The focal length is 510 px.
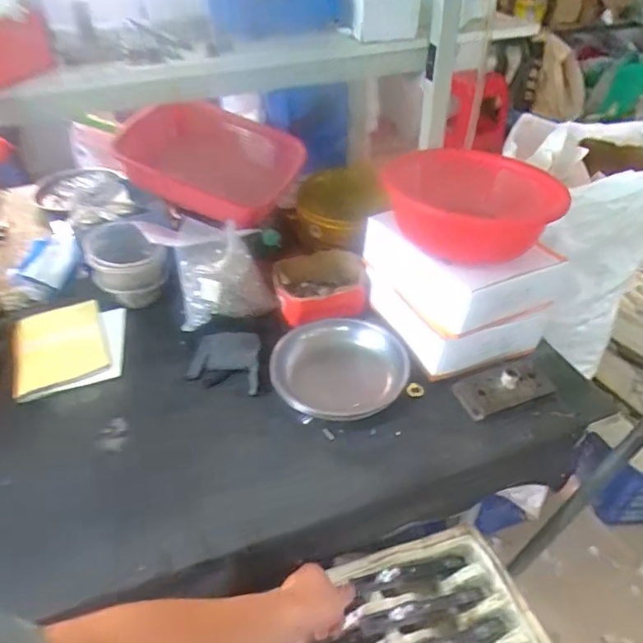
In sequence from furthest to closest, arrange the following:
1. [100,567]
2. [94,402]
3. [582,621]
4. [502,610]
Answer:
[582,621]
[94,402]
[502,610]
[100,567]

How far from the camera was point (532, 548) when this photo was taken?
84.5 cm

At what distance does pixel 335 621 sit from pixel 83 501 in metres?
0.356

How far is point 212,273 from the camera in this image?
84.1cm

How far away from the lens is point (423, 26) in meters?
0.826

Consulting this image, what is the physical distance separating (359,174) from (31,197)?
0.740 m

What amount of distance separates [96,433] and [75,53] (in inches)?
21.70

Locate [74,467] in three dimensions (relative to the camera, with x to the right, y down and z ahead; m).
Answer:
(-0.339, 0.200, 0.697)

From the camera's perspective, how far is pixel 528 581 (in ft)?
3.985

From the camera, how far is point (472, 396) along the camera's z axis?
0.759m

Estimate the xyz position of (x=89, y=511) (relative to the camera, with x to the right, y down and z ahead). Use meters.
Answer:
(-0.301, 0.246, 0.659)

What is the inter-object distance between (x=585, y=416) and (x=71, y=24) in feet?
2.934

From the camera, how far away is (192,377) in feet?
2.697

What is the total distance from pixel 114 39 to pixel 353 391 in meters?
0.568

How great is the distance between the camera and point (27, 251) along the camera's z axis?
1004 millimetres

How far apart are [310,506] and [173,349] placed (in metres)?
0.383

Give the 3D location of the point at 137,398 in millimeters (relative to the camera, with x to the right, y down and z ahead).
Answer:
(-288, 121, 797)

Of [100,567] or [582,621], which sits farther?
[582,621]

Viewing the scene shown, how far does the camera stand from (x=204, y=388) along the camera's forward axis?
0.810m

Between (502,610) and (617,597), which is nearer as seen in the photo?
(502,610)

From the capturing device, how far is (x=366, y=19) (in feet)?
2.715

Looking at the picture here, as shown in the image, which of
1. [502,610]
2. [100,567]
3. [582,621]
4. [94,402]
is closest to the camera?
[100,567]

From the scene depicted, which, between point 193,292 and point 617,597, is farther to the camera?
point 617,597
